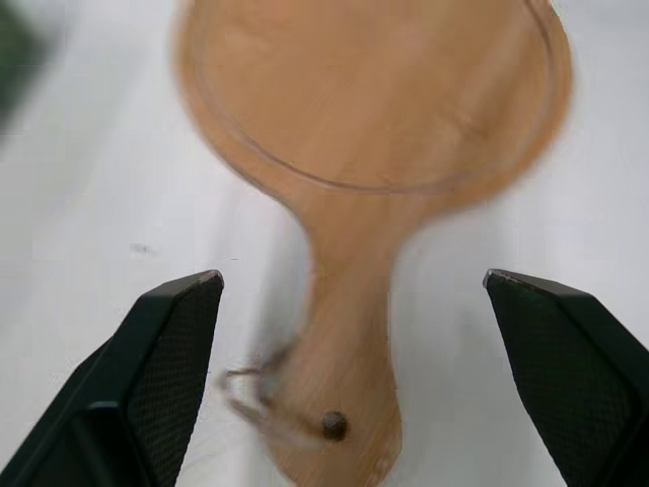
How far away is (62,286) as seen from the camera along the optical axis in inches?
5.96

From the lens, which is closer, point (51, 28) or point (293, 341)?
point (293, 341)

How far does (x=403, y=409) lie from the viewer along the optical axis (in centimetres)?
13.3

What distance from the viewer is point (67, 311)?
0.15 metres

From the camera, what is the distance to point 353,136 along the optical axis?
174mm

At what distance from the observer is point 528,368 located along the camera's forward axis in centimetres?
8.4

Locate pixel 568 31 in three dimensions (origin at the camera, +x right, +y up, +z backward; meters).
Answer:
(0.126, 0.111, -0.204)

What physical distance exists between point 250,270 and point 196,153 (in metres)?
0.06

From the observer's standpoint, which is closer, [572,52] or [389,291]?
[389,291]

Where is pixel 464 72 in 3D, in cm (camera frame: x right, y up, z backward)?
(6.6, 8.2, -18.6)

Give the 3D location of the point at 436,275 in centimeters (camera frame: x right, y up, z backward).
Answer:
(4.3, -1.2, -15.4)

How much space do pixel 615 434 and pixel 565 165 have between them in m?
0.15

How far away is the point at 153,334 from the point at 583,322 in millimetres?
74

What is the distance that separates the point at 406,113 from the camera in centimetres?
17.8

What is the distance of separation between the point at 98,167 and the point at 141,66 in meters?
0.06

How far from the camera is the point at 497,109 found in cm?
18.0

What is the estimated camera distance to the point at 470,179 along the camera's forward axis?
0.17 metres

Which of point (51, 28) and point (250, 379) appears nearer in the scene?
point (250, 379)

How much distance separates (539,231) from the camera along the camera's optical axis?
166mm

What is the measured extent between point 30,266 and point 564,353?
179 mm
